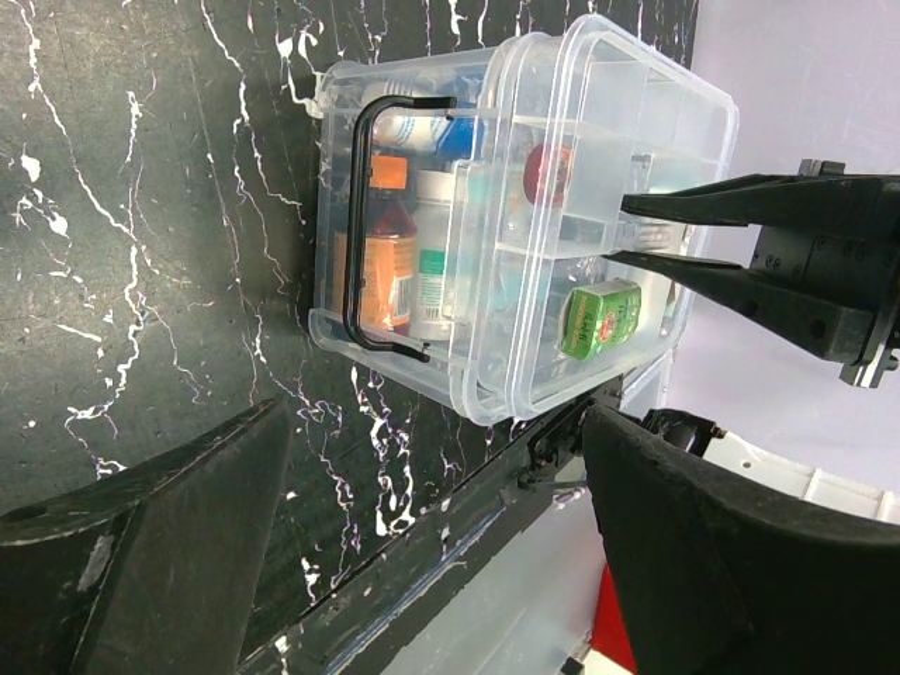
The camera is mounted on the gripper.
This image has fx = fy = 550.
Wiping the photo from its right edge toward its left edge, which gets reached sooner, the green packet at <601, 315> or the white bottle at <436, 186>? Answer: The green packet.
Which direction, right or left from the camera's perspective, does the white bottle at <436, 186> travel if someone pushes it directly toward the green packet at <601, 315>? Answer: Right.
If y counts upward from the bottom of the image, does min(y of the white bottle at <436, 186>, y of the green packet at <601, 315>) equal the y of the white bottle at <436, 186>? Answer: No.
